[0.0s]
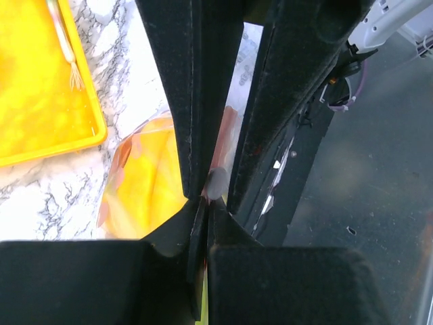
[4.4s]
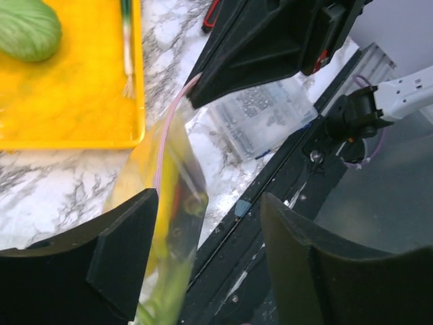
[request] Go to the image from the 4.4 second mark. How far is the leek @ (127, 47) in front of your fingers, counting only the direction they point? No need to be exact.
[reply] approximately 39 cm
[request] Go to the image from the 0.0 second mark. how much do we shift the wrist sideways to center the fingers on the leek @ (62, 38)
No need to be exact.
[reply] 23 cm left
